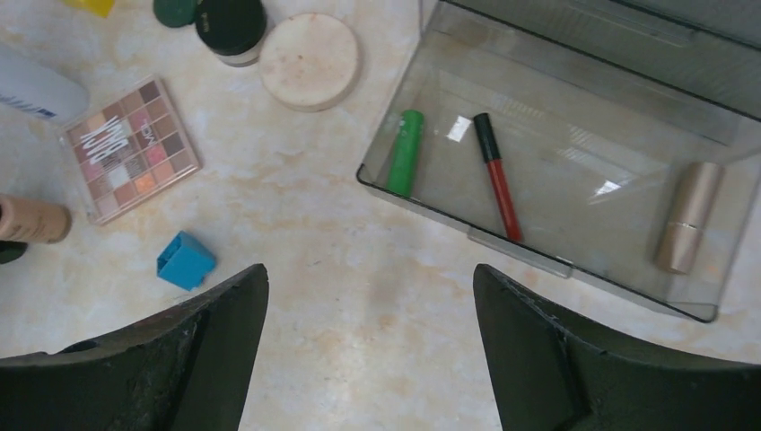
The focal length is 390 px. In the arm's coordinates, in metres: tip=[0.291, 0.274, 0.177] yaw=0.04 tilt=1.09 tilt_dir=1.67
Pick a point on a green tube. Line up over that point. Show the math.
Green tube: pixel (410, 125)
Spot straight below the gripper: (399, 288)
Error right in the image ≈ 0.012 m
Error up in the image ≈ 0.122 m
Image right, in the arm's axes = (cos(yaw), sin(yaw)) = (cos(0.04), sin(0.04)) = (0.999, 0.040)
Image up, in the arm's axes = (-sin(yaw), cos(yaw)) = (-0.040, 0.999)
Move = error right · image right + error up · image up = 0.012 · (0.999, 0.040) + 0.122 · (-0.040, 0.999) = (0.007, 0.122) m
New position = tip + move = (0.291, 0.274) + (0.007, 0.122) = (0.298, 0.396) m
Distance to move = √(0.007² + 0.122²) = 0.122 m
Already lined up (within 0.02 m)? 0.122 ≥ 0.02, so no
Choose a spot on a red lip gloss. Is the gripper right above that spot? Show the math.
Red lip gloss: pixel (485, 132)
Spot straight below the gripper: (399, 288)
Error right in the image ≈ 0.068 m
Error up in the image ≈ 0.115 m
Image right, in the arm's axes = (cos(yaw), sin(yaw)) = (cos(0.04), sin(0.04)) = (0.999, 0.040)
Image up, in the arm's axes = (-sin(yaw), cos(yaw)) = (-0.040, 0.999)
Move = error right · image right + error up · image up = 0.068 · (0.999, 0.040) + 0.115 · (-0.040, 0.999) = (0.063, 0.118) m
New position = tip + move = (0.291, 0.274) + (0.063, 0.118) = (0.354, 0.392) m
Distance to move = √(0.063² + 0.118²) = 0.134 m
Lined up (within 0.02 m)? 0.134 ≥ 0.02, so no
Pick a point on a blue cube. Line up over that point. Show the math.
Blue cube: pixel (186, 259)
Spot straight below the gripper: (399, 288)
Error right in the image ≈ -0.164 m
Error up in the image ≈ 0.022 m
Image right, in the arm's axes = (cos(yaw), sin(yaw)) = (cos(0.04), sin(0.04)) = (0.999, 0.040)
Image up, in the arm's axes = (-sin(yaw), cos(yaw)) = (-0.040, 0.999)
Move = error right · image right + error up · image up = -0.164 · (0.999, 0.040) + 0.022 · (-0.040, 0.999) = (-0.165, 0.015) m
New position = tip + move = (0.291, 0.274) + (-0.165, 0.015) = (0.126, 0.289) m
Distance to move = √((-0.165)² + 0.015²) = 0.166 m
Already lined up (within 0.02 m)? 0.166 ≥ 0.02, so no
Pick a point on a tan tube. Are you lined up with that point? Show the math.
Tan tube: pixel (698, 184)
Spot straight below the gripper: (399, 288)
Error right in the image ≈ 0.212 m
Error up in the image ≈ 0.069 m
Image right, in the arm's axes = (cos(yaw), sin(yaw)) = (cos(0.04), sin(0.04)) = (0.999, 0.040)
Image up, in the arm's axes = (-sin(yaw), cos(yaw)) = (-0.040, 0.999)
Move = error right · image right + error up · image up = 0.212 · (0.999, 0.040) + 0.069 · (-0.040, 0.999) = (0.209, 0.077) m
New position = tip + move = (0.291, 0.274) + (0.209, 0.077) = (0.500, 0.351) m
Distance to move = √(0.209² + 0.077²) = 0.223 m
Lined up (within 0.02 m)? 0.223 ≥ 0.02, so no
